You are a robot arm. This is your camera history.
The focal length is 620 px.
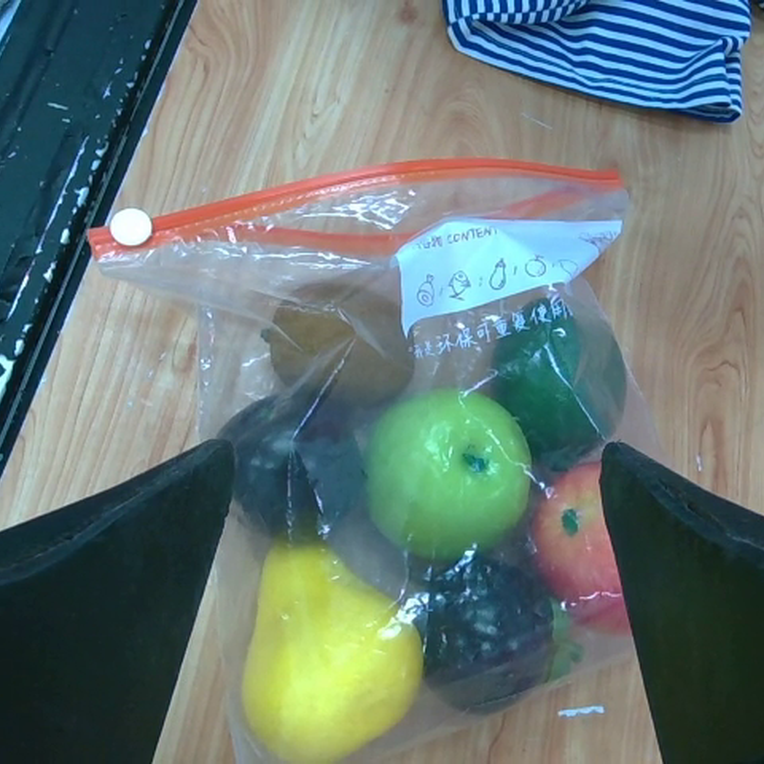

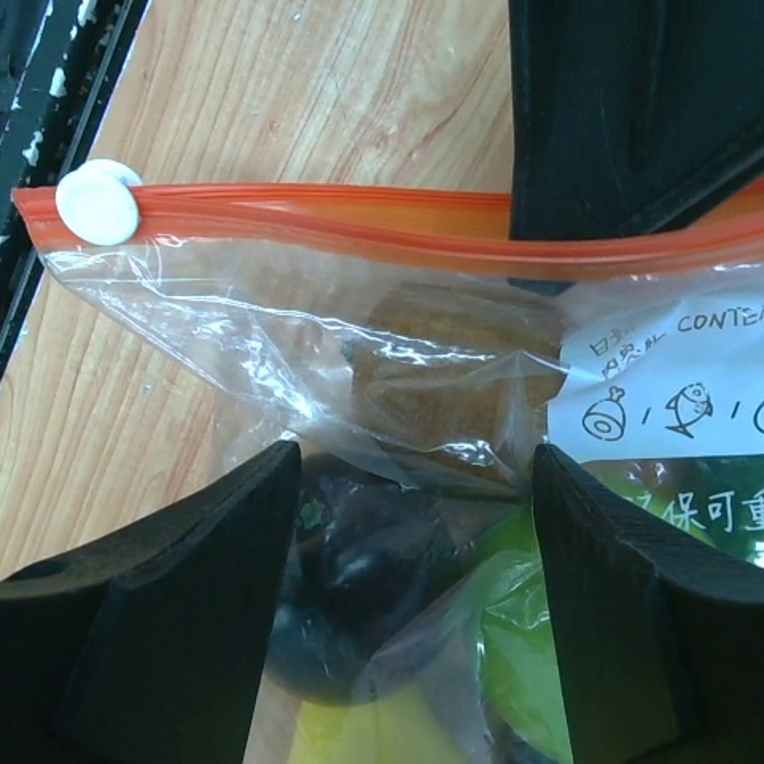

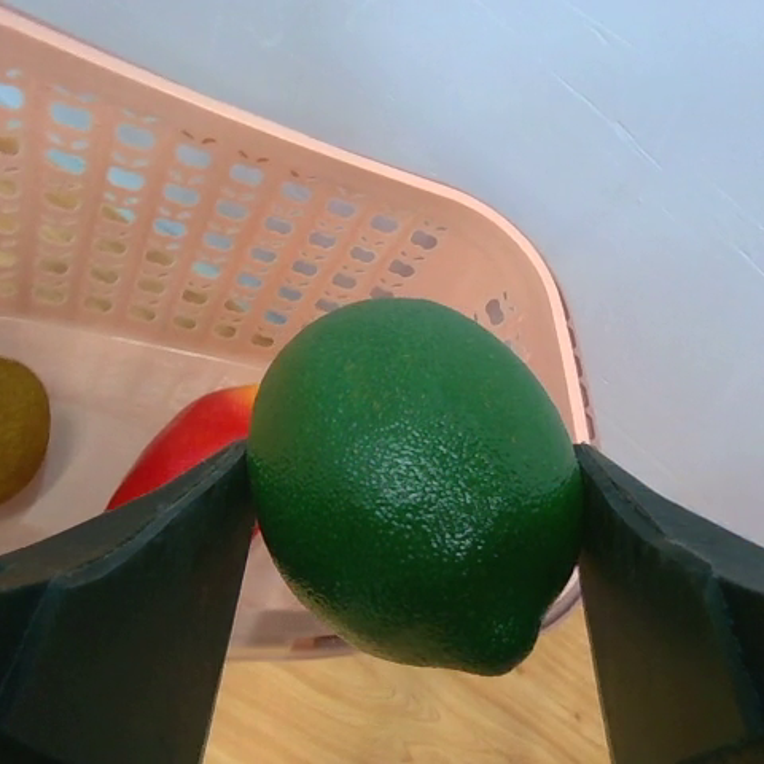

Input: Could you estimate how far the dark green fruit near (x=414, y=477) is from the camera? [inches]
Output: 4.2 in
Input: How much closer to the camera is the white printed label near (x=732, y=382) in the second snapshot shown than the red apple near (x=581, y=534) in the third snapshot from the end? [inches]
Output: 5.4 in
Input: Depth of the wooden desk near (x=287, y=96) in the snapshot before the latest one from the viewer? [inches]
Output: 7.1 in
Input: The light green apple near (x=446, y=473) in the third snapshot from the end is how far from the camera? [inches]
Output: 10.0 in
